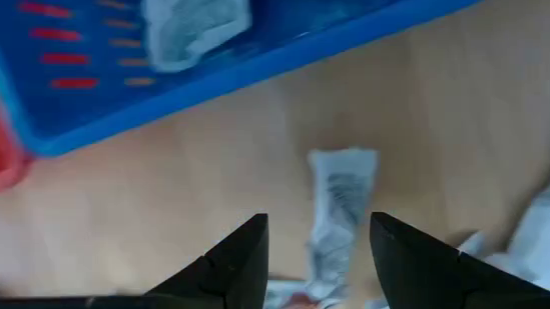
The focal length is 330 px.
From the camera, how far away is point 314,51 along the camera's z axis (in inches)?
2.44

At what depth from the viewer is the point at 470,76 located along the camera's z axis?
104mm

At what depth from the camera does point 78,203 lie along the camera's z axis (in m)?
0.154

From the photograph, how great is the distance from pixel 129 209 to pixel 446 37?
5.62 inches

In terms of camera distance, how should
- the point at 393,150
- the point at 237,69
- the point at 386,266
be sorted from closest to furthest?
the point at 237,69, the point at 386,266, the point at 393,150

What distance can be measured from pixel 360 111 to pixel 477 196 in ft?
0.166

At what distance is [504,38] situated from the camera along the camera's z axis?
9.9cm

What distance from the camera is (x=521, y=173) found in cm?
10.5

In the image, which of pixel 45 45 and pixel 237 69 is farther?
pixel 45 45

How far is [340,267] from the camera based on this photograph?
12.6cm

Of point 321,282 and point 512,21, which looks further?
point 321,282

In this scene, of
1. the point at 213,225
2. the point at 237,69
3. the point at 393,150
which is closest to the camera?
the point at 237,69

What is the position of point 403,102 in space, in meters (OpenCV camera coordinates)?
(0.044, -0.018, 0.110)

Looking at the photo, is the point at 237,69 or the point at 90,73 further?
the point at 90,73

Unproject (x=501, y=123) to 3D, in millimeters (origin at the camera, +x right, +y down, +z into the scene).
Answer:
(75, -10, 104)

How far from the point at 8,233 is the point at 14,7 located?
0.436ft

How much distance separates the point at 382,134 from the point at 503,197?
47mm

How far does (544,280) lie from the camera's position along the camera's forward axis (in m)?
0.106

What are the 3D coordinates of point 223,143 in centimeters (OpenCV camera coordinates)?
(-2.0, -0.4, 12.9)

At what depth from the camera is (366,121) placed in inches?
4.50

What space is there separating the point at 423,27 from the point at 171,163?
107 mm

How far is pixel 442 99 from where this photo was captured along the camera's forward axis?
10.7 centimetres

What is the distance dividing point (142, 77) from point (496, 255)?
14.1 cm
